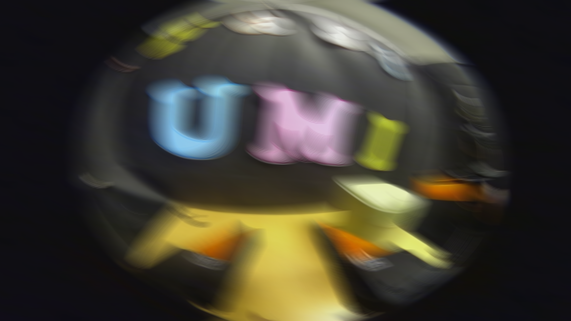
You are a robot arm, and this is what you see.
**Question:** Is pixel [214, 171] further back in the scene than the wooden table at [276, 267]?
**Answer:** yes

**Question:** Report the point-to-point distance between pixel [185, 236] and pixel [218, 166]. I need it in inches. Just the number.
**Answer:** 14.1

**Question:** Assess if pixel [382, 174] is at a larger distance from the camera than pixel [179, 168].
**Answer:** yes

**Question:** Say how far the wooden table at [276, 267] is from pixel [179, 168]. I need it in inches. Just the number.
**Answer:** 20.9

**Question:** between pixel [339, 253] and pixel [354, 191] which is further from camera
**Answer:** pixel [354, 191]

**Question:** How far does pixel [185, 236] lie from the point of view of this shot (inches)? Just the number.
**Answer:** 15.1

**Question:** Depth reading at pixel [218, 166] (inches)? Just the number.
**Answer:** 19.3

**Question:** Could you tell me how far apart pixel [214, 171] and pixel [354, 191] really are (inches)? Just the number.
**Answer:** 19.2

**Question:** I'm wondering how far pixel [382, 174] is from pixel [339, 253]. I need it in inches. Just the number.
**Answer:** 33.6

